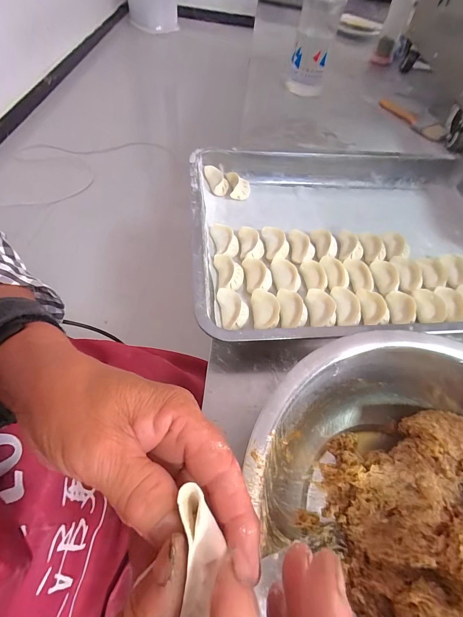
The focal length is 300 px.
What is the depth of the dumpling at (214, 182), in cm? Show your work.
Edge pixels: (208, 165), (223, 196)
Physical size ~ 5.6 cm
Apparent size = sqrt((223 - 208)**2 + (196 - 165)**2) = 34 px
Distance = focal length * physical size / apparent size = 300 * 5.6 / 34 = 49.4 cm
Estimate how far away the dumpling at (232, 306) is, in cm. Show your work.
Edge pixels: (230, 288), (230, 330)
Physical size ~ 4.7 cm
Apparent size = 330 - 288 = 42 px
Distance = focal length * physical size / apparent size = 300 * 4.7 / 42 = 33.6 cm
